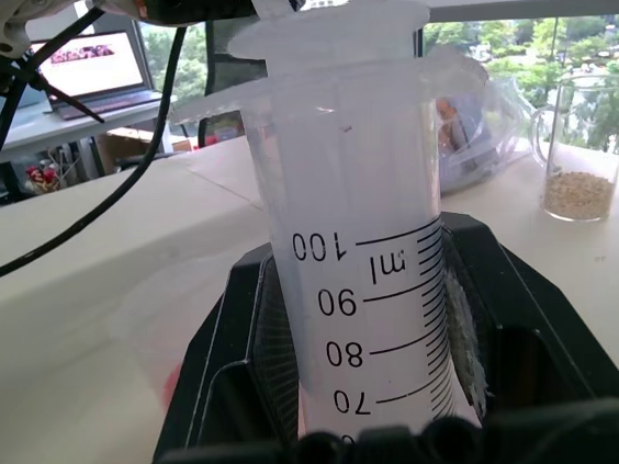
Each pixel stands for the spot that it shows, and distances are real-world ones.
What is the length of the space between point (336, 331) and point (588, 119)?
1.401 ft

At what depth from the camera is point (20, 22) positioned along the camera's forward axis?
0.738ft

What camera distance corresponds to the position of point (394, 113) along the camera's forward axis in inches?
2.74

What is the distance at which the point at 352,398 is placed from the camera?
0.079 m

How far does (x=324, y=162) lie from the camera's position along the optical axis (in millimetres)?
70

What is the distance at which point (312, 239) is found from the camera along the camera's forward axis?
0.073 m

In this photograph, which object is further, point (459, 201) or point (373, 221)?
point (459, 201)

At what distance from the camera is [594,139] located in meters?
0.398

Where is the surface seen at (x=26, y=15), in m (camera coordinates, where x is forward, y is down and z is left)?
(0.222, -0.111, 0.145)

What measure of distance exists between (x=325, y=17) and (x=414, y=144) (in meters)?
0.025

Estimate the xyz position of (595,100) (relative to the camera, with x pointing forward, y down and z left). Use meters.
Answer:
(0.388, -0.121, -0.262)

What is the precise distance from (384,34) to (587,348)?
0.191 feet

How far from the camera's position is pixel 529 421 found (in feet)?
0.198

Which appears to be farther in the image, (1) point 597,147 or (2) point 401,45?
(1) point 597,147

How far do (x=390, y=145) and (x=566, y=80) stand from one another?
1.407 ft

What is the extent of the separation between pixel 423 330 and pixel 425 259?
1.3cm

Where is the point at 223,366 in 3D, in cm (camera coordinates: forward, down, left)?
(6.2, 1.9, 1.2)

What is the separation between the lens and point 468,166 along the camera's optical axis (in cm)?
49.3

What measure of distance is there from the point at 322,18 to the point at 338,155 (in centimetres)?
2.2

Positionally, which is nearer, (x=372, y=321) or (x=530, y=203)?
(x=372, y=321)

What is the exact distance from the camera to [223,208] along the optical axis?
502 mm
